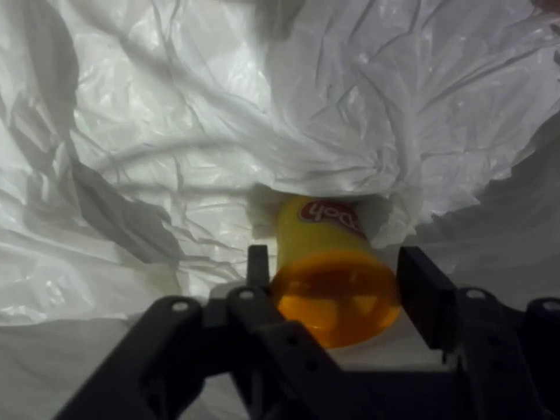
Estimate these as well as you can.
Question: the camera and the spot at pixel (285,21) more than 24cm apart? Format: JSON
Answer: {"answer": false}

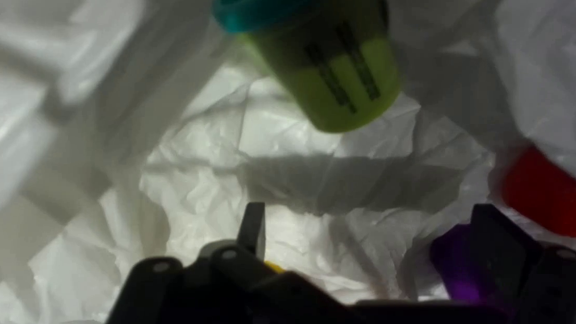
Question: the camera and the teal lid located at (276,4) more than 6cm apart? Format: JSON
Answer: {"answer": true}

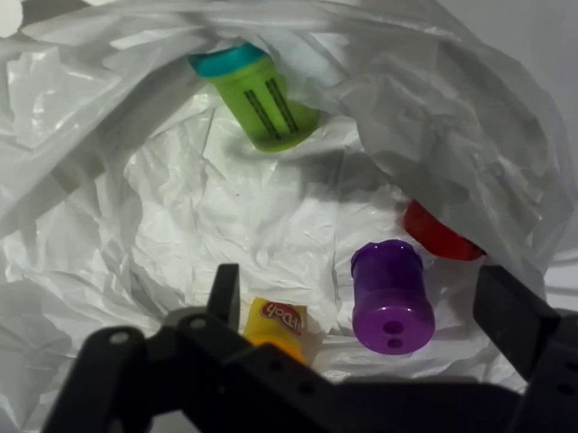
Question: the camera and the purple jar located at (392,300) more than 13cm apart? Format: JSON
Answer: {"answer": true}

